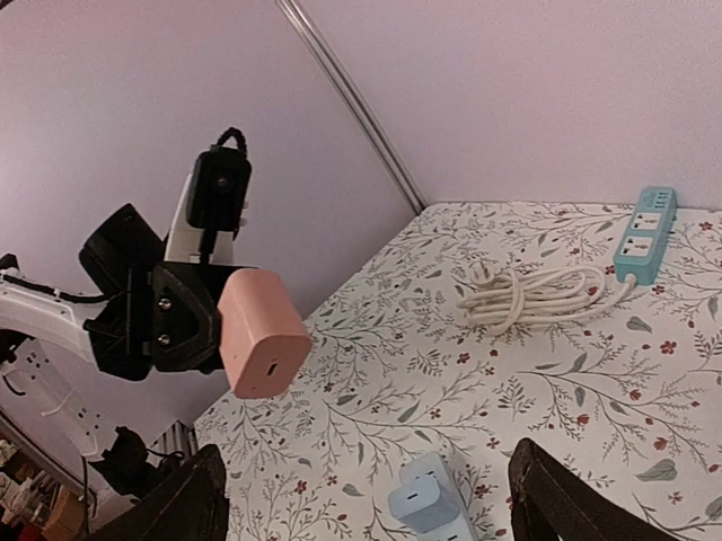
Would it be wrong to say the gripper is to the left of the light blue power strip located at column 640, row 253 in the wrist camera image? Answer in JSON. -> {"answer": "no"}
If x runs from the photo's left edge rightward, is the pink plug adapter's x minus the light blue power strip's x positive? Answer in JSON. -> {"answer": "no"}
